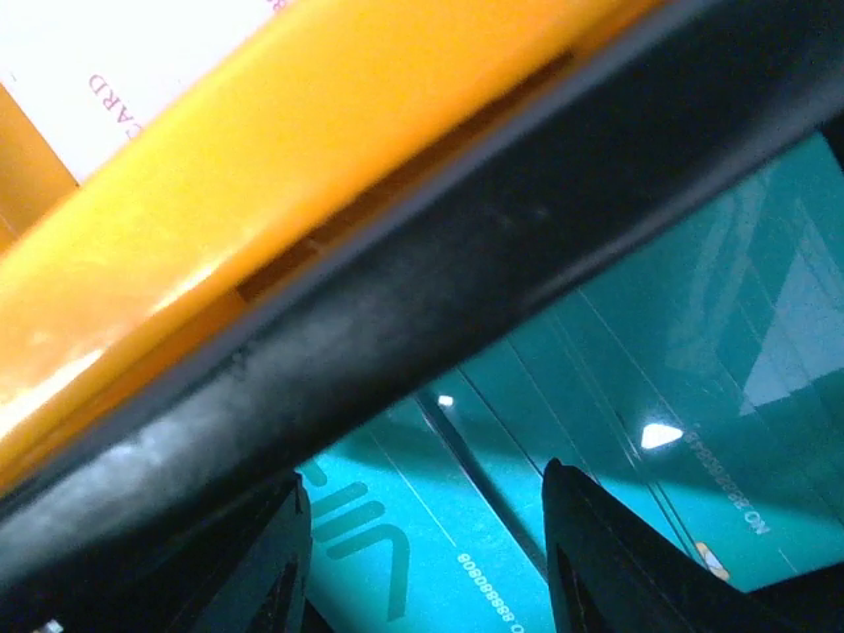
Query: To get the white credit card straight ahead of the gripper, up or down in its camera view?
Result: Needs to go up.
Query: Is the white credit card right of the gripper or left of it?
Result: It's left for the white credit card.
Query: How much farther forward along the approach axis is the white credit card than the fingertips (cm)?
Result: Approximately 3.5 centimeters.
